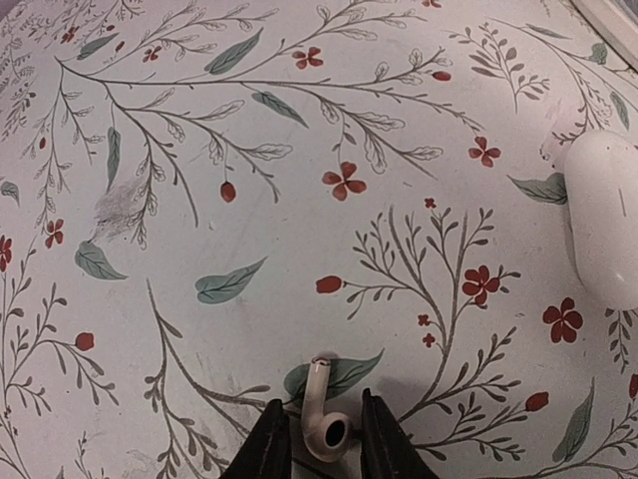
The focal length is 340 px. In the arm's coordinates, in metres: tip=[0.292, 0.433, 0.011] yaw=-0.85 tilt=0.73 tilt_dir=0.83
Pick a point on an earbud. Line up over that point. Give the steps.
Earbud: pixel (326, 433)
Going straight down, the gripper lands at: (324, 411)
Offset right in the picture ≈ 0.000 m
Offset up in the picture ≈ -0.007 m
Picture right, in the arm's axes = (cos(yaw), sin(yaw)) = (cos(-0.85), sin(-0.85)) = (0.660, -0.751)
Picture up, in the arm's axes = (-sin(yaw), cos(yaw)) = (0.751, 0.660)
Move = offset right * picture right + offset up * picture up = 0.000 * (0.660, -0.751) + (-0.007) * (0.751, 0.660) = (-0.005, -0.005) m
Target = tip + move = (0.292, 0.433) + (-0.005, -0.005) = (0.287, 0.428) m
Distance to move = sqrt((-0.005)^2 + (-0.005)^2) = 0.007 m
Lined up already (within 0.02 m)? 0.007 < 0.02, so yes
